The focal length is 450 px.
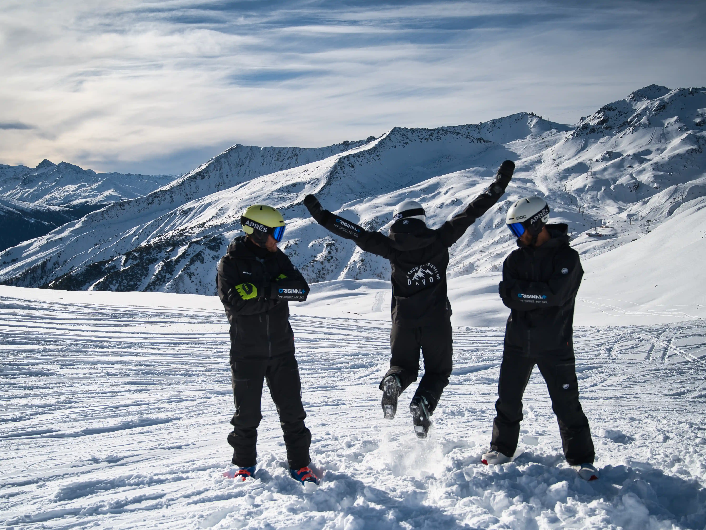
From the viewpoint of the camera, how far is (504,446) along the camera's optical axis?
387cm

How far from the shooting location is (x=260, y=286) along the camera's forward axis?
3.47 m

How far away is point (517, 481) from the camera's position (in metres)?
3.49

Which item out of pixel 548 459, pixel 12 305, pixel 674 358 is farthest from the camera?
pixel 12 305

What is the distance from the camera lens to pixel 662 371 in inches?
317

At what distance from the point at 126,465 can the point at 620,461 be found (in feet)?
14.1

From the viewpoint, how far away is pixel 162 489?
3556 mm

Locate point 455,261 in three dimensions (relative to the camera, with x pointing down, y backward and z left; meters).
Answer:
(-0.57, -72.62, -16.39)

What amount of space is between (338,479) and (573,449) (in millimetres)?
1905

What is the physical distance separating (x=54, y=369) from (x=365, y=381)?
16.2 ft

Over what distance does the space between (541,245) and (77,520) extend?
4025mm

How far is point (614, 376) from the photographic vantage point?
7.78m

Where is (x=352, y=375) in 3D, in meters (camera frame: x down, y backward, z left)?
(1.93, -7.86, 0.01)

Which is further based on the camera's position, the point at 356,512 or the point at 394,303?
the point at 394,303

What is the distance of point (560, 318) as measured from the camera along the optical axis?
361 centimetres

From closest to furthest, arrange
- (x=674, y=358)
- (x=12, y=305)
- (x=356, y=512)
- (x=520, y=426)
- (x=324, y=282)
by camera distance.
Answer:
1. (x=356, y=512)
2. (x=520, y=426)
3. (x=674, y=358)
4. (x=12, y=305)
5. (x=324, y=282)

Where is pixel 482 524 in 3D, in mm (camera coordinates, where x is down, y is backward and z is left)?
(1742, -3034, -870)

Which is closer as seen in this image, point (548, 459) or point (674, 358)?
point (548, 459)

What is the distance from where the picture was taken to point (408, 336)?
4300mm

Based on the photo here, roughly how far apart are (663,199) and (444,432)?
91.8 metres

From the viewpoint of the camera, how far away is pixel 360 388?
703cm

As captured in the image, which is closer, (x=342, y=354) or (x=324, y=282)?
(x=342, y=354)

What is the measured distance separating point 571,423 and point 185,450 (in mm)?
3531
